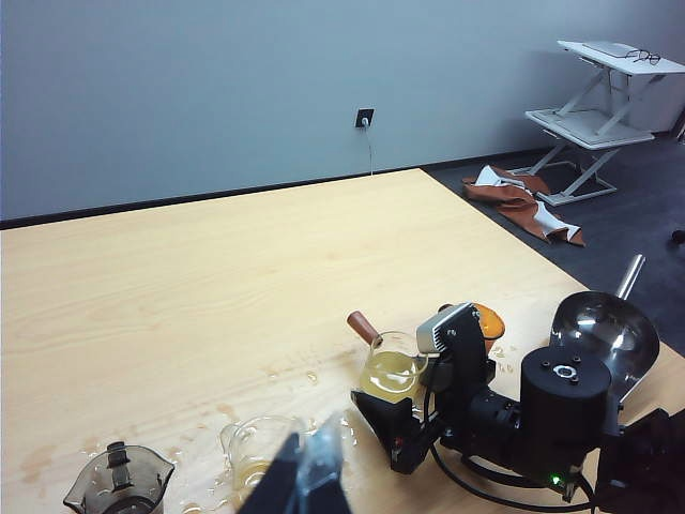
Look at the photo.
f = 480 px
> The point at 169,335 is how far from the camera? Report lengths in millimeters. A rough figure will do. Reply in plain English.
The depth is 520 mm.
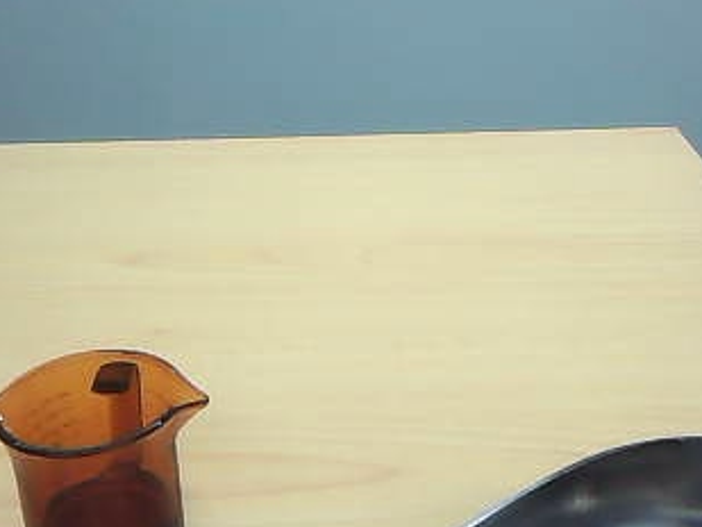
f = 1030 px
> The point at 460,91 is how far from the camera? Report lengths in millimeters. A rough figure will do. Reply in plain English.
The depth is 1876 mm.
